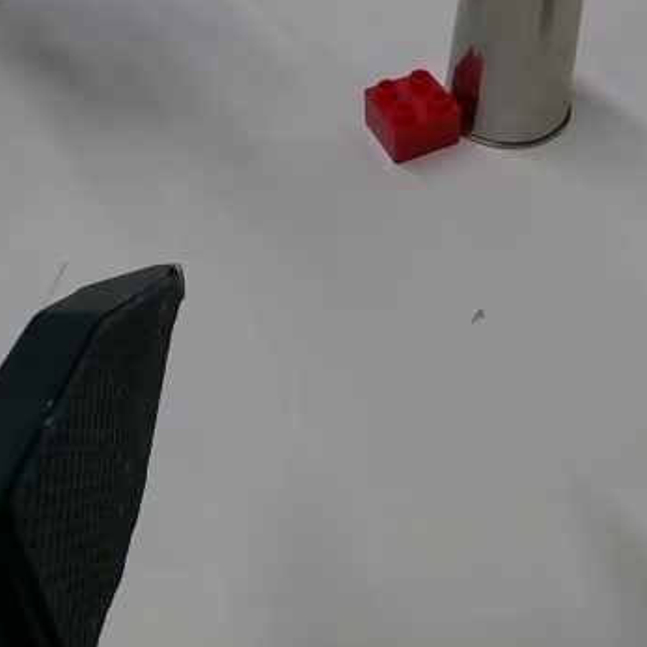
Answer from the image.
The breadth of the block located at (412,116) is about 4 cm.
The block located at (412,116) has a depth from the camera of 30 cm.
